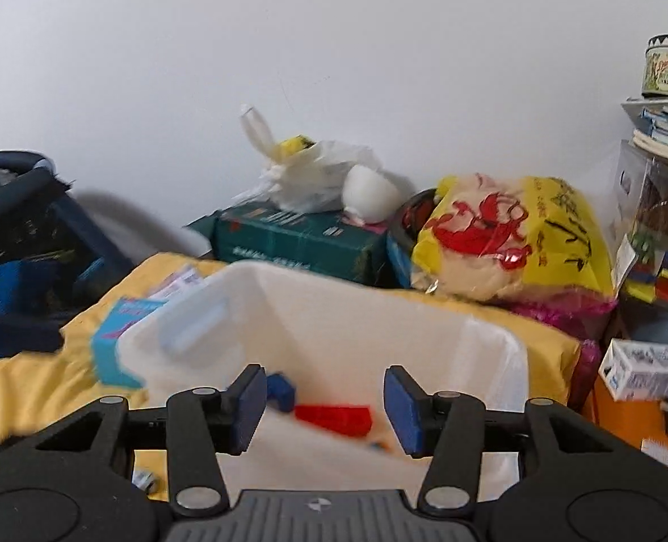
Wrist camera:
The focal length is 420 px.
Depth of the blue brick at (281, 390) from the viewer? Around 391 mm.
Depth of the red brick at (334, 419) from the viewer? Around 379 mm.
Depth of the white bowl at (368, 191) from the viewer? Around 626 mm.
Depth of point (366, 155) from the viewer? Around 636 mm.
Depth of the yellow cloth at (19, 382) from the viewer? Around 355 mm.
